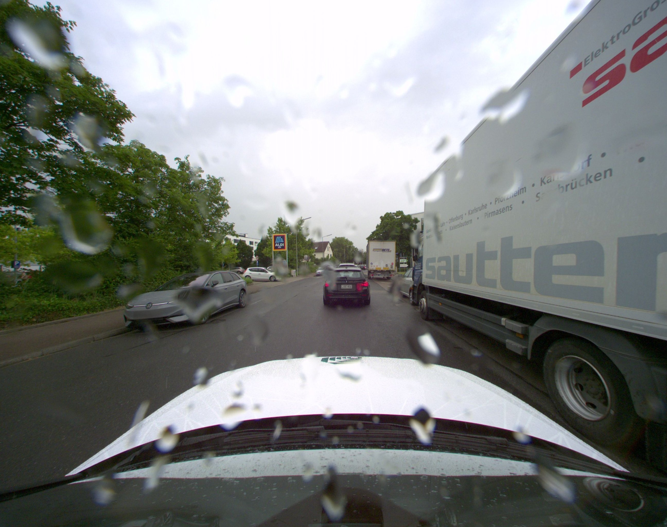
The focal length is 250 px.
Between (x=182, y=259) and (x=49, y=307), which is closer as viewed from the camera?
(x=49, y=307)

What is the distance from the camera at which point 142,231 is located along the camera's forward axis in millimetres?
11233

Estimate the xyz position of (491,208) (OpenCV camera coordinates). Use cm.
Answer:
(217, -75, 353)

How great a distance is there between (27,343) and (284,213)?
4498 cm

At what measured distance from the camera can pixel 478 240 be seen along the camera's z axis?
384cm

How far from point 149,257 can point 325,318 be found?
8.53 m

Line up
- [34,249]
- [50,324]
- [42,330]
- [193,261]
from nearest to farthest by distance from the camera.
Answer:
[42,330]
[50,324]
[193,261]
[34,249]

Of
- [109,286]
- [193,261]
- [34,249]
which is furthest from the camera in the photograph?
[34,249]

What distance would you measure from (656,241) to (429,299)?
4778mm

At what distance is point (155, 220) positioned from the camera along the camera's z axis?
11.5 m

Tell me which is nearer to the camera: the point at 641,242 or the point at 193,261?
the point at 641,242

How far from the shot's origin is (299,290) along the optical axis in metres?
15.6

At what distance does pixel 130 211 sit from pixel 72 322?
7455 millimetres

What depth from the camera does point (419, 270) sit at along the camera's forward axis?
7495mm

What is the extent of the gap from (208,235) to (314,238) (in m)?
38.7

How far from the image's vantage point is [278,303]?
1030 centimetres

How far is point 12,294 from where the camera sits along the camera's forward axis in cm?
764

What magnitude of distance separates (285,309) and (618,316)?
8.06m

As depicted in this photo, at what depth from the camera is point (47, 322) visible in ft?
23.0

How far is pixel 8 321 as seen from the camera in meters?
6.30

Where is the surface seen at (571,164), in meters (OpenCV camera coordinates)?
(2.13, -0.88, 2.28)

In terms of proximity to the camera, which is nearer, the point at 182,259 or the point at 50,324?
the point at 50,324

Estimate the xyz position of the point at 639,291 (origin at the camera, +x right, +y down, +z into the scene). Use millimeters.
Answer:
(2077, 200, 1721)
